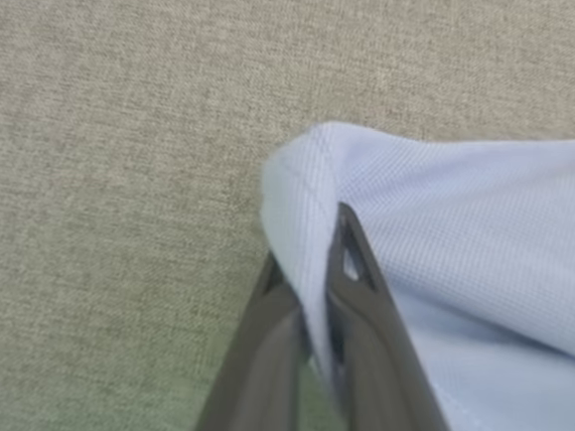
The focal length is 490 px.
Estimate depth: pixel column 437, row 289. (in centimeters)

Depth: 11.2 cm.

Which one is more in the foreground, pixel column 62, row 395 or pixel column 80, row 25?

That's pixel column 62, row 395.

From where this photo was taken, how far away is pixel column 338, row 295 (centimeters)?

It's about 7.7 cm away.

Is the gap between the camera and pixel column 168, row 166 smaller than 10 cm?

no

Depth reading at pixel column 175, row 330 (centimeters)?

Its depth is about 12.0 cm.

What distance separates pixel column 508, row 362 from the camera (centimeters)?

About 11.4 cm.

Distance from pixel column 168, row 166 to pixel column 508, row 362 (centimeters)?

Somewhere around 9.8 cm.

